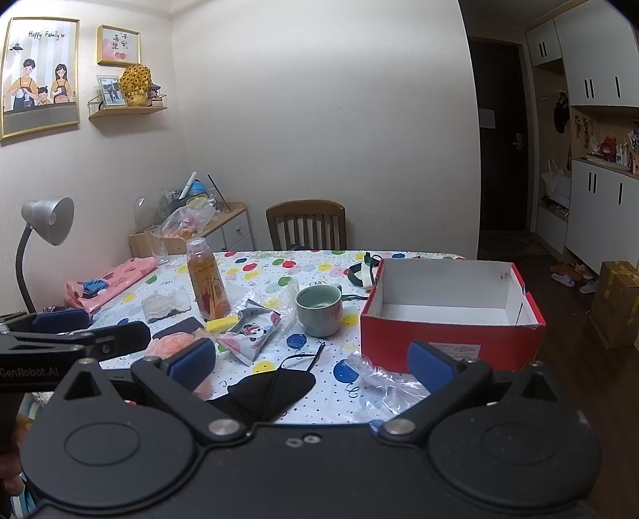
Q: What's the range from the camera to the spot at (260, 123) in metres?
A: 1.36 m
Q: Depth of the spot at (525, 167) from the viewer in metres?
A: 2.33 m
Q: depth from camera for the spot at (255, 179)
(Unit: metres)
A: 1.50 m
